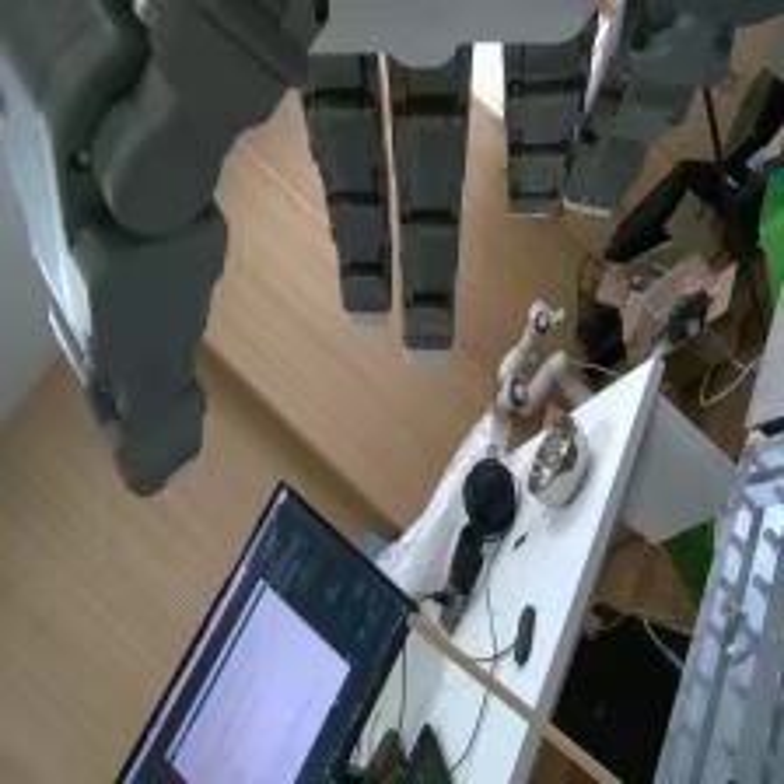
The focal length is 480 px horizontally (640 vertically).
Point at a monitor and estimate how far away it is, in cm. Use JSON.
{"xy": [264, 656], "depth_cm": 87.4}
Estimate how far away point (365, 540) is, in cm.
240.9
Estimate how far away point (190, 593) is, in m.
2.418
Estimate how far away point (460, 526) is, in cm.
103.9
